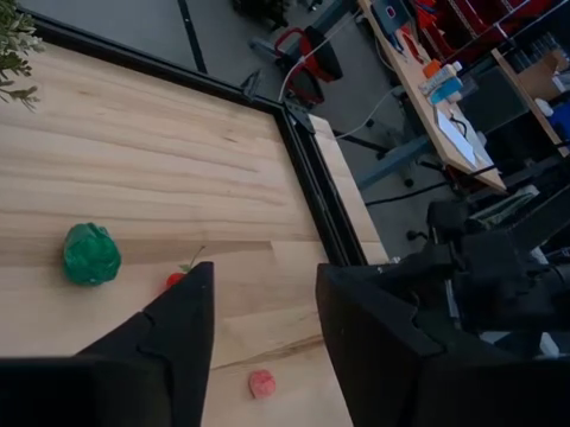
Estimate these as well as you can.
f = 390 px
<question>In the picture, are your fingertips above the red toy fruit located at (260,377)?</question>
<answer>yes</answer>
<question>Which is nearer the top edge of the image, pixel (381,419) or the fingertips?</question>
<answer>the fingertips</answer>
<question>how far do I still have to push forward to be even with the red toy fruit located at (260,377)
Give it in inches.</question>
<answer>8.7 in</answer>
